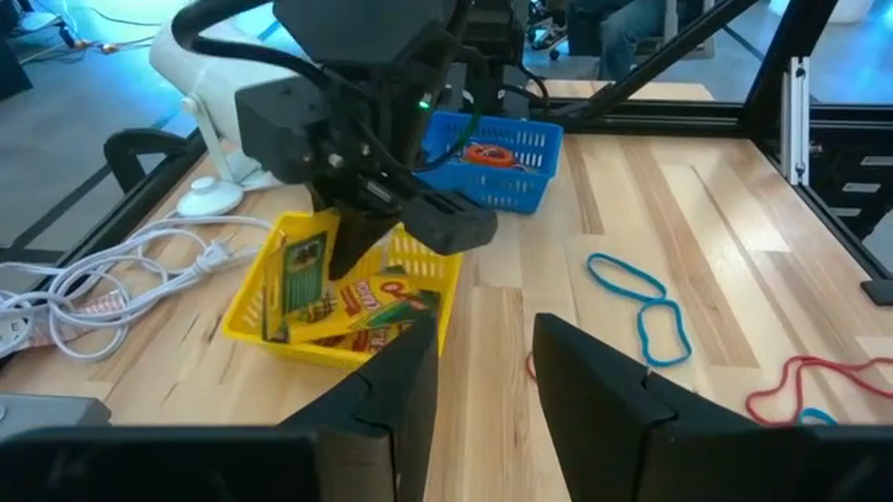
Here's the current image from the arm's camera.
With the blue bin at column 507, row 188 as the reference, is the yellow bin at column 433, row 269 down or up on screen?
Down
Sideways direction to move the gripper away from the yellow bin at column 433, row 269?
Right
Do your fingertips sit left of the blue bin at column 507, row 188?
Yes
Along the gripper's pointing axis, does a displacement of 40 centimetres leave the fingertips short of the plane level with the yellow bin at column 433, row 269?
No
